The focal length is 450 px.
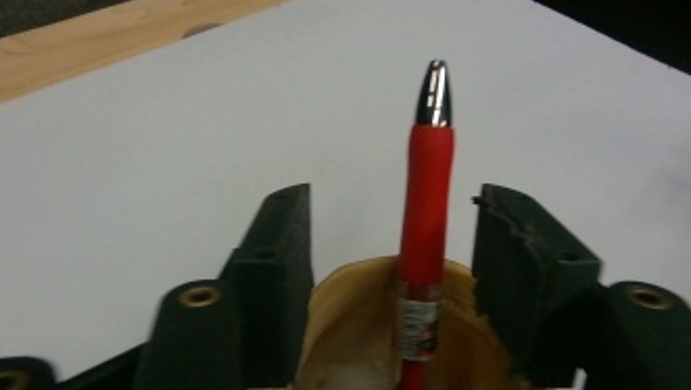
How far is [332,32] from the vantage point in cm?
34.1

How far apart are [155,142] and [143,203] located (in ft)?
0.138

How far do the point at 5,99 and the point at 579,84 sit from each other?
1.276ft

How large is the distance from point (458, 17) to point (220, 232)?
0.281 m

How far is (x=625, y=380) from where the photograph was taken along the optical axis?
0.195ft

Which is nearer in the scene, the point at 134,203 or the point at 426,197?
the point at 426,197

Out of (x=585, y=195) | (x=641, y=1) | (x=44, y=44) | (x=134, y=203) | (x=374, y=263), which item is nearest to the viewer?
(x=374, y=263)

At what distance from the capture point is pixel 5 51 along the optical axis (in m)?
0.313

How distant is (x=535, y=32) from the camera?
0.381 metres

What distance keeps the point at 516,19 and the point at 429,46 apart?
104 mm

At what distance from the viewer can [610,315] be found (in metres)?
0.067

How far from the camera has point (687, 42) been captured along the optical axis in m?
0.639

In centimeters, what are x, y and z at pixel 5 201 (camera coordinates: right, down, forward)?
(-15.6, 0.3, 20.9)

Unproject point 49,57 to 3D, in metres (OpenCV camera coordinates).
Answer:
(-0.203, -0.094, 0.315)

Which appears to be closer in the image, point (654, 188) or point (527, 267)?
point (527, 267)

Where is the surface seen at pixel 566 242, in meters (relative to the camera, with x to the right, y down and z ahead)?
(0.038, 0.008, 0.077)

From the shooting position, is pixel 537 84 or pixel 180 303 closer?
pixel 180 303

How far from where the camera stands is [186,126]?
0.256 metres

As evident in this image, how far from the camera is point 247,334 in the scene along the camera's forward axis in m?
0.077

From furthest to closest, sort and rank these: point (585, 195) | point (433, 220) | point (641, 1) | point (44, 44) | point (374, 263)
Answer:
point (641, 1) > point (44, 44) > point (585, 195) > point (374, 263) > point (433, 220)

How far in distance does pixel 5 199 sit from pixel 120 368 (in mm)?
191

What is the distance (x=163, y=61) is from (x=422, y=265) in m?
0.256

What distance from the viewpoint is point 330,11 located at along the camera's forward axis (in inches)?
14.19
